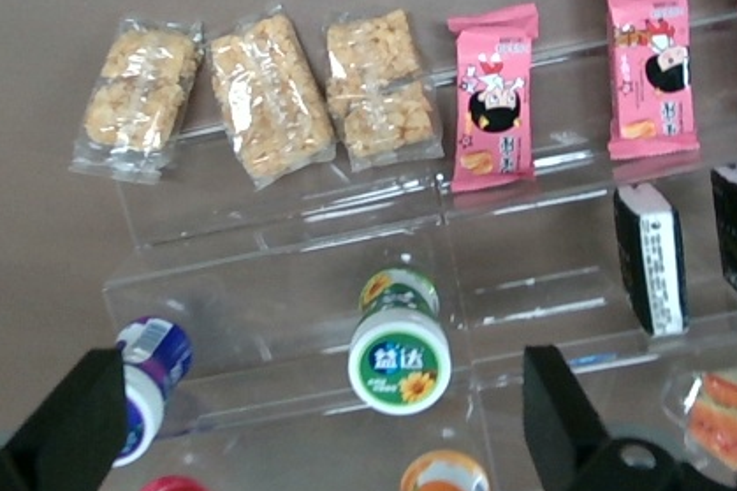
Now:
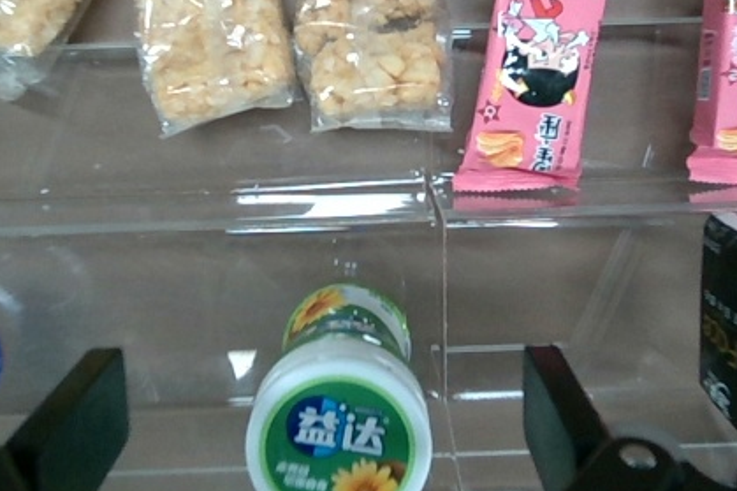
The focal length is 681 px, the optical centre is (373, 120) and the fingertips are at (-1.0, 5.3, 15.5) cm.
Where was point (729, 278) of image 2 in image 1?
[622, 232]
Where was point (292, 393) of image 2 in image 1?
[370, 342]
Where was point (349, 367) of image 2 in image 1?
[398, 324]
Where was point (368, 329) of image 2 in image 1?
[407, 299]
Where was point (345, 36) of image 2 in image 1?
[362, 103]
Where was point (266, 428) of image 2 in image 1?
[358, 363]
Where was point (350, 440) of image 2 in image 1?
[405, 363]
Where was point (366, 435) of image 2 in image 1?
[413, 359]
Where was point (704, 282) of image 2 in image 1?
[614, 233]
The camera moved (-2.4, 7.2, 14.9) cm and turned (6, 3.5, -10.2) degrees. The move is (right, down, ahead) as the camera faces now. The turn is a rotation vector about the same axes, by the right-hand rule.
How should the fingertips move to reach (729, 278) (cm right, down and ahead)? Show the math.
Same point in image 1: (622, 232)
Lens distortion: small
With the camera's turn undone = (622, 232) rotated by (-6, -3.5, 10.2) degrees = (552, 343)
Shift in x = 552 - 729 = -177 px
Pixels from centre = 552 - 373 = 179 px
Depth = (focal length × move right - pixels from centre × move ahead) / shift = (681 × (-2.4) - 179 × 14.9) / (-177) = (-1634.4 - 2667.1) / (-177) = -4301.5 / (-177) = 24.3 cm
Right of the camera = (x - centre x) × depth / focal length = (729 - 373) × 24.3 / 681 = 12.7 cm
Down from the camera = (y - centre y) × depth / focal length = (278 - 120) × 24.3 / 681 = 5.6 cm
Offset = (right, down, depth) - fingertips = (12.7, 5.6, 24.3) - (-1.0, 5.3, 15.5) = (13.7, 0.3, 8.8) cm
Between the fingers? no
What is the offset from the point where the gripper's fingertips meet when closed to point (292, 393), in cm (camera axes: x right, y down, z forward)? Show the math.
Same point in image 1: (370, 342)
Lens distortion: small
With the camera's turn undone = (370, 342) rotated by (-6, -3.5, 10.2) degrees = (280, 417)
Shift in y = 417 - 393 = 24 px
Pixels from centre = 417 - 120 = 297 px
Depth = (focal length × move down - pixels from centre × move ahead) / shift = (681 × 7.2 - 297 × 14.9) / 24 = (4903.2 - 4425.3) / 24 = 477.9 / 24 = 19.9 cm
Right of the camera = (x - centre x) × depth / focal length = (292 - 373) × 19.9 / 681 = -2.4 cm
Down from the camera = (y - centre y) × depth / focal length = (393 - 120) × 19.9 / 681 = 8.0 cm
Offset = (right, down, depth) - fingertips = (-2.4, 8.0, 19.9) - (-1.0, 5.3, 15.5) = (-1.4, 2.7, 4.4) cm
Between the fingers? no
